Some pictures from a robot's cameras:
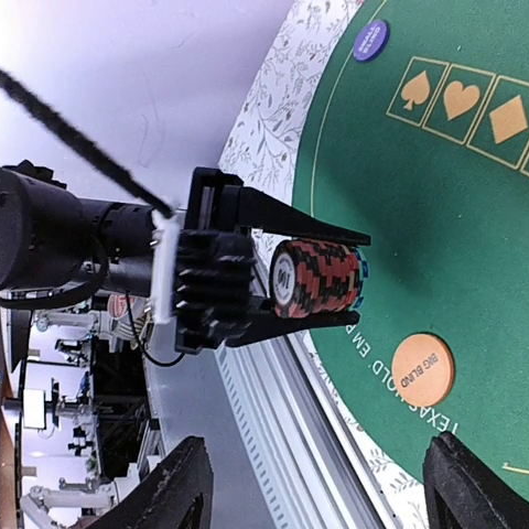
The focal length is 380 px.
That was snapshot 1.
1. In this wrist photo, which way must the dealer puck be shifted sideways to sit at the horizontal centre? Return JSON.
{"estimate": "left"}
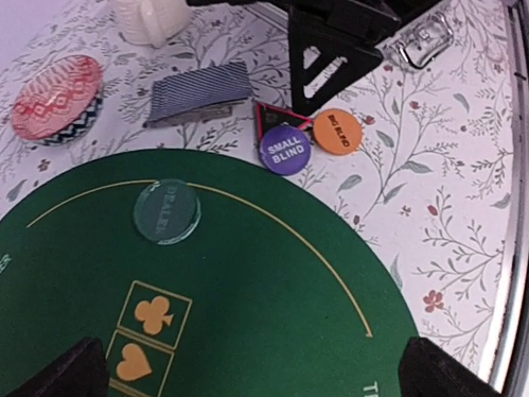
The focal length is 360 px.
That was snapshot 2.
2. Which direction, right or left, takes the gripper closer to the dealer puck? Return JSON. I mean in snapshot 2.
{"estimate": "left"}
